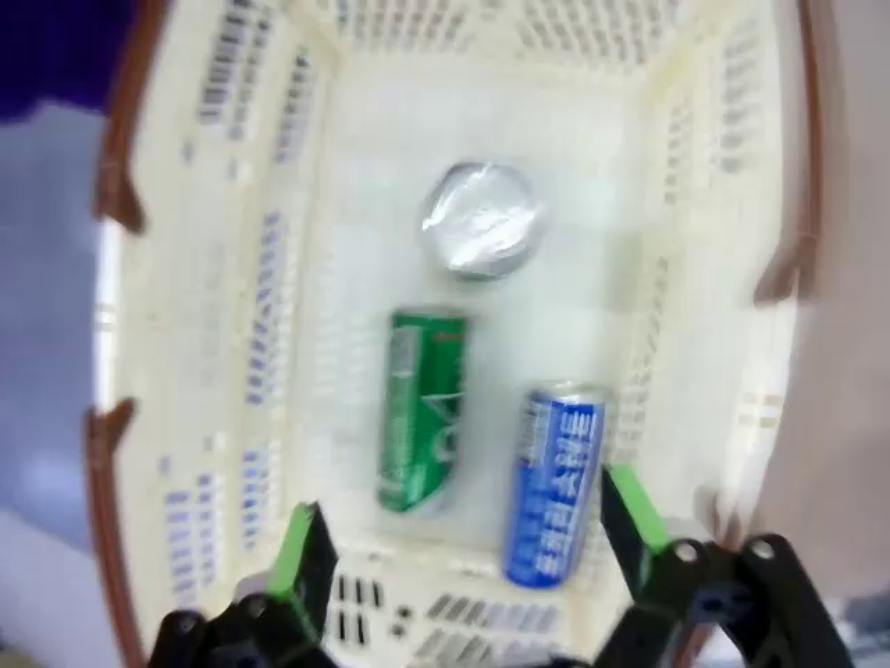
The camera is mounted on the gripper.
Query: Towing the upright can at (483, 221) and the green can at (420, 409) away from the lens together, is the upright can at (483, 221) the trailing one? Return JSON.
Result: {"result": "yes"}
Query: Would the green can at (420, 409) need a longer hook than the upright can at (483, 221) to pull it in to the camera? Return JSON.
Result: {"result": "yes"}
